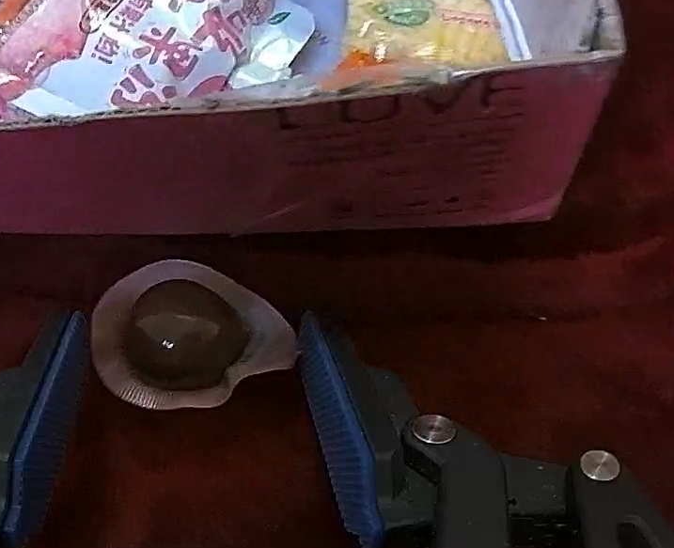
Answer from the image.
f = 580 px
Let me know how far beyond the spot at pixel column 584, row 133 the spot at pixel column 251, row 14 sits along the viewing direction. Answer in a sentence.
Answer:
The spot at pixel column 251, row 14 is farther from the camera than the spot at pixel column 584, row 133 by 28 millimeters.
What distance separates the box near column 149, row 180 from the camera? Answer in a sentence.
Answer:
Along the camera's viewing axis, the box near column 149, row 180 is 106 millimeters out.
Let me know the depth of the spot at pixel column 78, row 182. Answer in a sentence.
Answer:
The z-distance from the camera to the spot at pixel column 78, row 182 is 105 millimeters.
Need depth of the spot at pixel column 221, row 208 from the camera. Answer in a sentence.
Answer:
Looking through the camera, the spot at pixel column 221, row 208 is about 117 millimeters away.
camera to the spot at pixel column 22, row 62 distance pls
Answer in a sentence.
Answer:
The z-distance from the camera to the spot at pixel column 22, row 62 is 109 millimeters.
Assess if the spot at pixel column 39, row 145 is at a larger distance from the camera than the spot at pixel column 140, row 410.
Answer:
no
